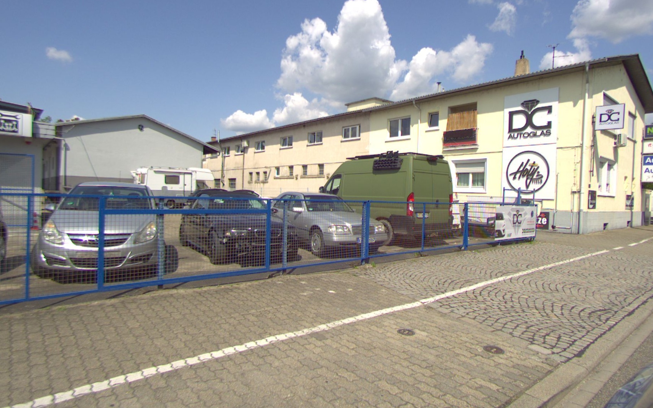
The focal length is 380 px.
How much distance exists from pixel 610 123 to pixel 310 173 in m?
20.5

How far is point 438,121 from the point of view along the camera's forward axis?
22723 mm

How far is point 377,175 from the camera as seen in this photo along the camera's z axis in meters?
11.1

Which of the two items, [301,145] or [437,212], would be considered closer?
[437,212]

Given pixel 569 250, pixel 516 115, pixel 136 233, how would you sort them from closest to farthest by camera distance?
pixel 136 233
pixel 569 250
pixel 516 115

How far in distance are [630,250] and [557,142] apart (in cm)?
754

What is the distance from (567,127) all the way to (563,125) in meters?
0.20

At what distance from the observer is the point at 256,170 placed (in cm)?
3835

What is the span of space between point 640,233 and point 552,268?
13.3 meters

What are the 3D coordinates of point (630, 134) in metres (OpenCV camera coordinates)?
(15.11, -3.35, 18.93)

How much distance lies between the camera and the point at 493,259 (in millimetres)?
8811

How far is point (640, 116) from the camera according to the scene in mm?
22376

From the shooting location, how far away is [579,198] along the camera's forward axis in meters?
17.0

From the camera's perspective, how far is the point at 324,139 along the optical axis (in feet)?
99.4

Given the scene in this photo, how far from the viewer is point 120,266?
546 centimetres

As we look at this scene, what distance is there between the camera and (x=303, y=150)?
106ft

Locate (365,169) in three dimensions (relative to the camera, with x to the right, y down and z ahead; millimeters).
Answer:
(1175, -999, 11497)

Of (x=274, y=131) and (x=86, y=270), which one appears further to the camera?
(x=274, y=131)

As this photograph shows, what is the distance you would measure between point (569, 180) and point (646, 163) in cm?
1063

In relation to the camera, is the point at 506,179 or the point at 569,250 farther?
the point at 506,179

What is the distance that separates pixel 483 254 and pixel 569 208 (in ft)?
34.2

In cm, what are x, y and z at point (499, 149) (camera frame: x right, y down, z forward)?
(895, -272, 1968)

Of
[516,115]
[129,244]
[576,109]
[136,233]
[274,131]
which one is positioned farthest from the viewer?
[274,131]
